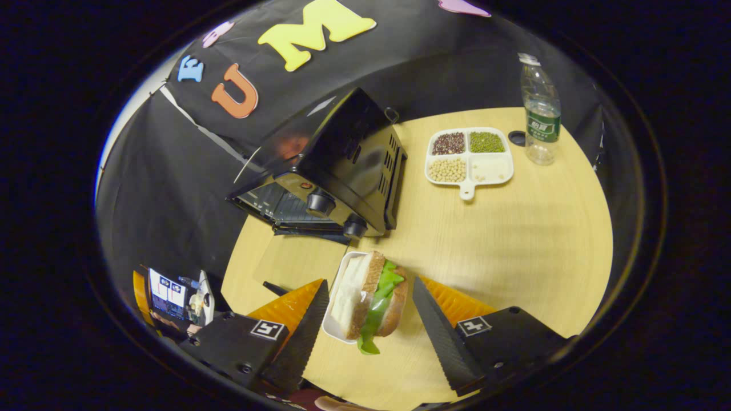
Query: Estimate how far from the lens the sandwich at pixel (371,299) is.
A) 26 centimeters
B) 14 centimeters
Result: B) 14 centimeters
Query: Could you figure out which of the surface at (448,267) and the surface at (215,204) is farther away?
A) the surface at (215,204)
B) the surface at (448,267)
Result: A) the surface at (215,204)
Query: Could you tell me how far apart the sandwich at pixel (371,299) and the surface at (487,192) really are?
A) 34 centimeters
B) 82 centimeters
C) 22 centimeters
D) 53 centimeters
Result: C) 22 centimeters
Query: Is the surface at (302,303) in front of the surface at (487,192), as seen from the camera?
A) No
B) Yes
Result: B) Yes
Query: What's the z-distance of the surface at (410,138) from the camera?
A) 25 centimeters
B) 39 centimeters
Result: B) 39 centimeters
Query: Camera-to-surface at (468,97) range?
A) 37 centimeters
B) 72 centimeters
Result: A) 37 centimeters
